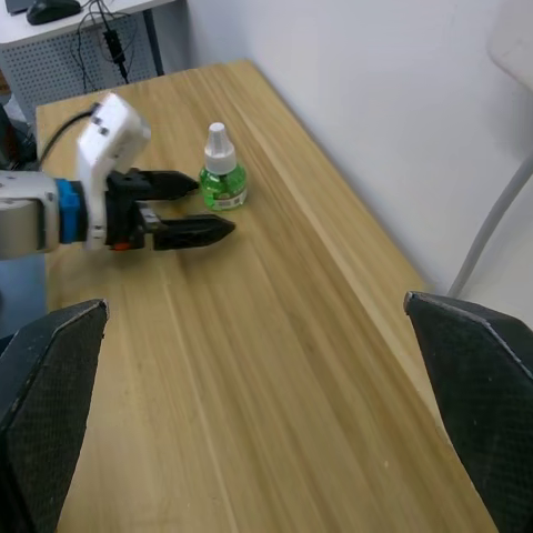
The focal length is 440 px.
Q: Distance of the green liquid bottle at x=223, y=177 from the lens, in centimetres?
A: 38.9 centimetres.
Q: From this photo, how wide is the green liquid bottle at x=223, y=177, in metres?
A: 0.035 metres.
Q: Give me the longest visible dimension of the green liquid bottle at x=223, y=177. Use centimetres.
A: 7.6 centimetres.
